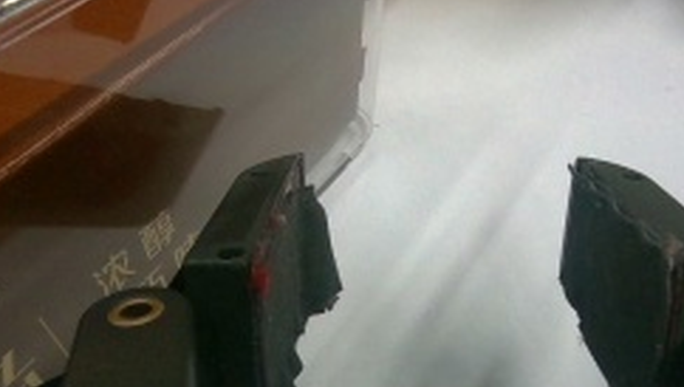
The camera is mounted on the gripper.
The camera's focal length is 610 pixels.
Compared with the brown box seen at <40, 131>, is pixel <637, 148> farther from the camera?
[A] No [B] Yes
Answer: B
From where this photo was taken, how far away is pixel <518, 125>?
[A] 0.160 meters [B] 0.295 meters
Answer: A
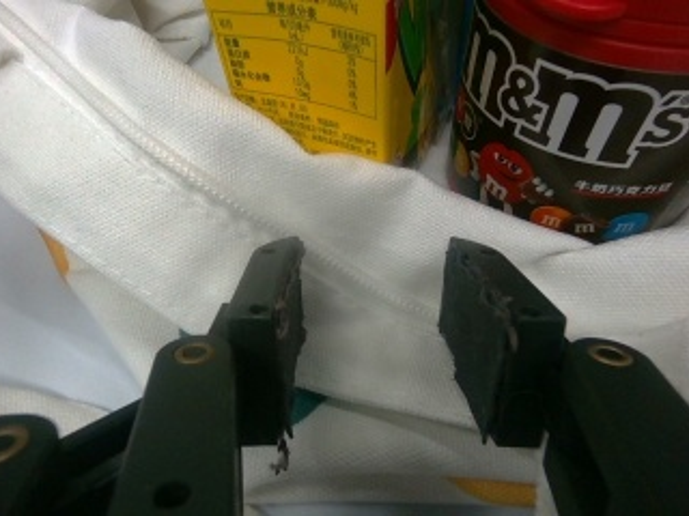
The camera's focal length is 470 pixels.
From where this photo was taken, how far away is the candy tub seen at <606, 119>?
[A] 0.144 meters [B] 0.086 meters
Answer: B
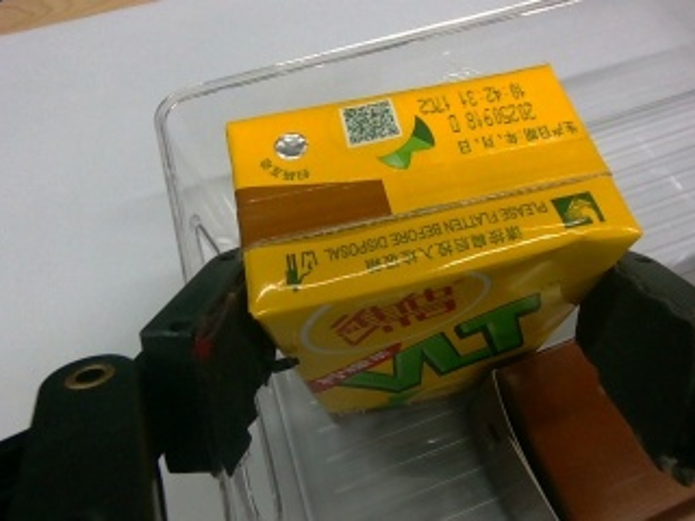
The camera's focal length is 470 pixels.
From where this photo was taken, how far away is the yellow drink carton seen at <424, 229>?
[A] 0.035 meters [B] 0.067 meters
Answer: B
